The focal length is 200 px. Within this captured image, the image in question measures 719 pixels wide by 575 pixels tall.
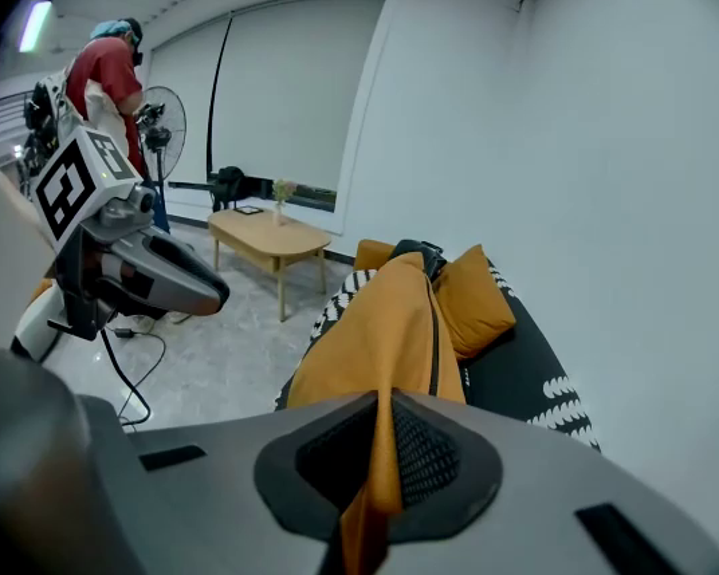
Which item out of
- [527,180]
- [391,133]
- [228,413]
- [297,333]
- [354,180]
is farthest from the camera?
[354,180]

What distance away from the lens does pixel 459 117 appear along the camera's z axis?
1.040 metres

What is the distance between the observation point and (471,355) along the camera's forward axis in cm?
58.0

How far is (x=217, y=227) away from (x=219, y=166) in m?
1.445

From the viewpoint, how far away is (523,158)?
655 mm

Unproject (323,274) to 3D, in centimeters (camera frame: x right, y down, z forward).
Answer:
(-24.8, -9.3, 141.2)

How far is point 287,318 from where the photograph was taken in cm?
123.0

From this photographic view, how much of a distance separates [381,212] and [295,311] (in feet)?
3.215

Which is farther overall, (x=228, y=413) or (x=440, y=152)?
(x=440, y=152)

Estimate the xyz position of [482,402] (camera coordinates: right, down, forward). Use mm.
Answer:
(343, 334, 467)

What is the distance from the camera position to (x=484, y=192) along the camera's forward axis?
41.13 inches

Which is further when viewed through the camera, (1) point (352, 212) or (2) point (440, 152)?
(1) point (352, 212)

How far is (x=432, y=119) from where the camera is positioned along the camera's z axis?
111.8 centimetres

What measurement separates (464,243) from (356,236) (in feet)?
2.963

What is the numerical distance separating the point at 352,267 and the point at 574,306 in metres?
1.634

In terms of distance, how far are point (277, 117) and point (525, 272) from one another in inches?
89.60

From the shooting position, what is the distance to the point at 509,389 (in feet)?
1.332

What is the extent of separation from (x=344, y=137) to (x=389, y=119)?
429 millimetres

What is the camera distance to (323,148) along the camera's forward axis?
157.2 centimetres

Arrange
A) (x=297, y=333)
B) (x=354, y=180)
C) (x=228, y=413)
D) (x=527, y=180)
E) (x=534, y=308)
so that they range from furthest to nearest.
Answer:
1. (x=354, y=180)
2. (x=297, y=333)
3. (x=228, y=413)
4. (x=527, y=180)
5. (x=534, y=308)

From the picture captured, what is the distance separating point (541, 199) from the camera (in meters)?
0.531

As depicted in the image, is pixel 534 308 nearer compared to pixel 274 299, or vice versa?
pixel 534 308

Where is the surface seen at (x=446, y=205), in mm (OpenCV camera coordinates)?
(610, -595, 1312)
